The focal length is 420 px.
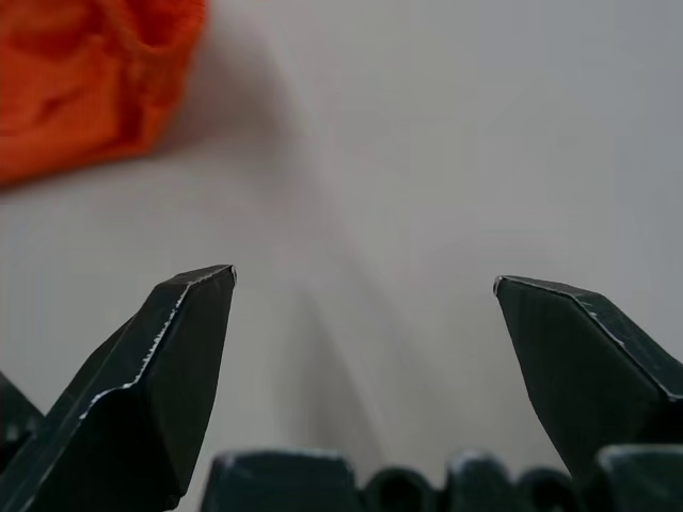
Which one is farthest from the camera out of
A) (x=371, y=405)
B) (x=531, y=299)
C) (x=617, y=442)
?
(x=371, y=405)

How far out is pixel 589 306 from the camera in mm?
70

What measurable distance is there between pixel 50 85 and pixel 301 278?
0.491 ft

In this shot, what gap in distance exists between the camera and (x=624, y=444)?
0.199 ft

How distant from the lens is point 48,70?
0.624 ft

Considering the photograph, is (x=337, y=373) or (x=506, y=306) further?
(x=337, y=373)

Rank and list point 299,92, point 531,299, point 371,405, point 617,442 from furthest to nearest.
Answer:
point 299,92
point 371,405
point 531,299
point 617,442

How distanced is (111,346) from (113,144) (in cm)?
15.4

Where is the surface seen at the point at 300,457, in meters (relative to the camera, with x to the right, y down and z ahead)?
(-0.005, 0.026, 0.054)

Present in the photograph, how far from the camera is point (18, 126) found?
0.189 m

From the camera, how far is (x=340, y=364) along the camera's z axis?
14.7cm

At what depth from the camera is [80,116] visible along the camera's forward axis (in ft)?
0.613

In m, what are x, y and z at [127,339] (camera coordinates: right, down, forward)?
(-0.031, 0.012, 0.061)

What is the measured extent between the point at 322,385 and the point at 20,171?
165mm

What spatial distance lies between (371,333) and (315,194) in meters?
0.061

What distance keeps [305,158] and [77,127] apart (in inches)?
4.10

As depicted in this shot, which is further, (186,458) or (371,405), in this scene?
(371,405)

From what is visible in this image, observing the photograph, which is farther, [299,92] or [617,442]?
[299,92]

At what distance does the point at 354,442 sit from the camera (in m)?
0.136

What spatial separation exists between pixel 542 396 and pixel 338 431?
0.077m

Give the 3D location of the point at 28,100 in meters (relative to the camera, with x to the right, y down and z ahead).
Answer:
(-0.141, -0.071, 0.191)

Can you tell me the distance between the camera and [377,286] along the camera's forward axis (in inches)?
6.12

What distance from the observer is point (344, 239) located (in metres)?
0.163
